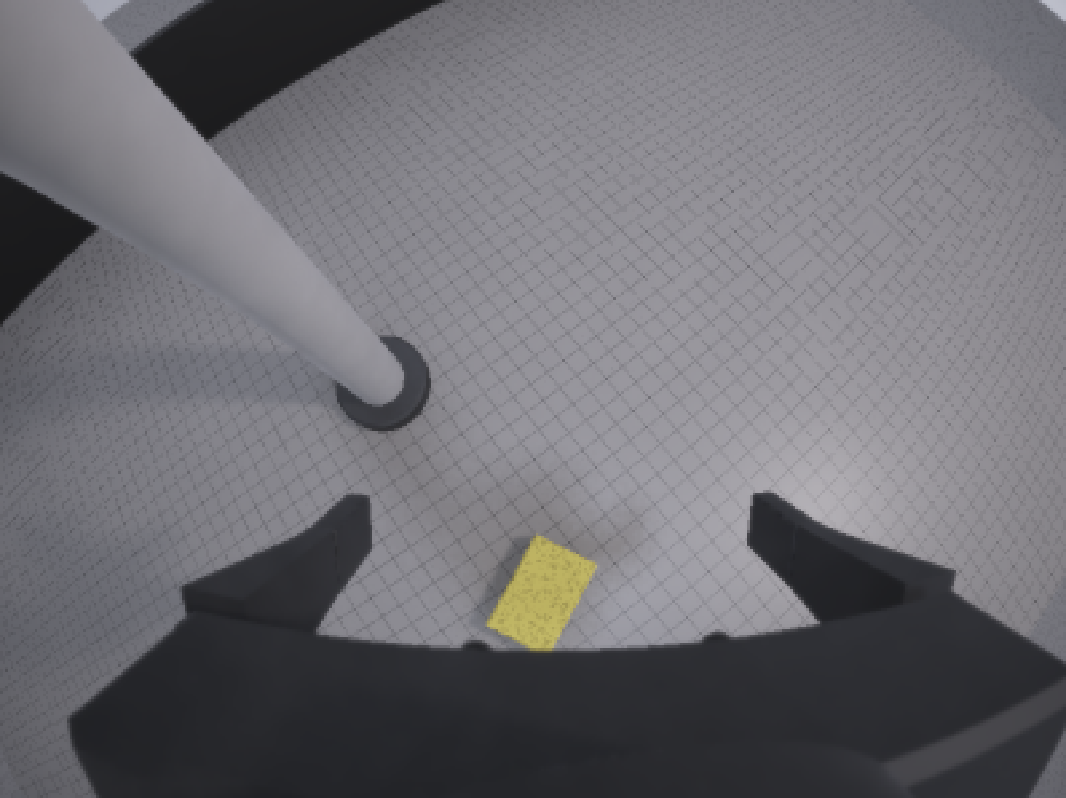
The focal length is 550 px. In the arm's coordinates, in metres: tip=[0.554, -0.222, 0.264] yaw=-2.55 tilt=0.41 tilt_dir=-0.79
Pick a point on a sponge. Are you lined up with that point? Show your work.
Sponge: pixel (542, 595)
Where the gripper would land: (570, 544)
Error right in the image: about -0.022 m
Error up in the image: about -0.042 m
Image right, in the arm's axes = (cos(yaw), sin(yaw)) = (cos(-2.55), sin(-2.55)) = (-0.830, -0.558)
Image up, in the arm's axes = (-sin(yaw), cos(yaw)) = (0.558, -0.830)
Move = error right * image right + error up * image up = -0.022 * (-0.830, -0.558) + (-0.042) * (0.558, -0.830) = (-0.005, 0.047) m
Goal = tip + move = (0.554, -0.222) + (-0.005, 0.047) = (0.549, -0.175) m
Distance to move = sqrt((-0.005)^2 + 0.047^2) = 0.047 m
Lined up (within 0.02 m)? 0.047 >= 0.02, so no
